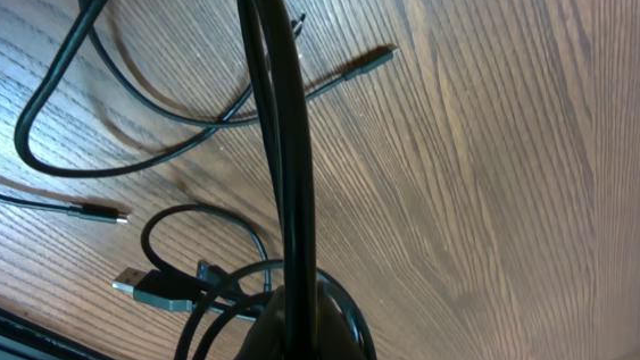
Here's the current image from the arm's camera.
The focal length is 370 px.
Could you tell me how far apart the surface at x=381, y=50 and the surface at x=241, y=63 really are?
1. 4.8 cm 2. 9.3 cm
2
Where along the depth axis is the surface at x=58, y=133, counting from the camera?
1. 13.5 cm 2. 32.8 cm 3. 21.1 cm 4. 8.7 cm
3
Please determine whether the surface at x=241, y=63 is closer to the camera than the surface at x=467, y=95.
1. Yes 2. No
1
